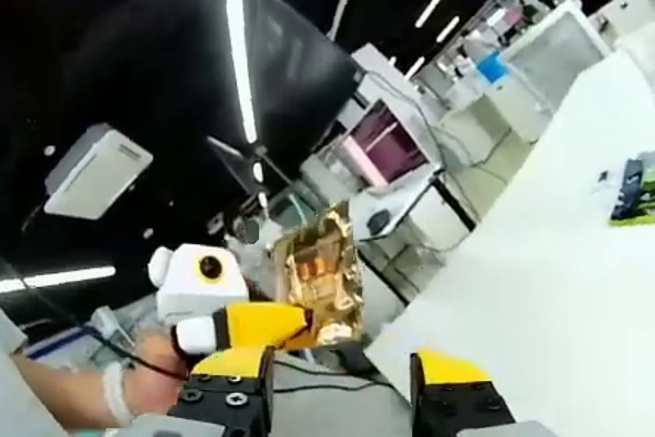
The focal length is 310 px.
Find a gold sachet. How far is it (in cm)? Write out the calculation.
Position in the image: (320, 265)
Endpoints: (307, 223), (328, 343)
Size in the image = √((328 - 307)² + (343 - 223)²) = 122 px
True size ≈ 6.1 cm
Distance from the camera = focal length · true size / size in the image = 310 · 6.1 / 122 = 15.5 cm
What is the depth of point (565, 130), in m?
0.611
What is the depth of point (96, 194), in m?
2.200
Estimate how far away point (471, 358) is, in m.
0.333
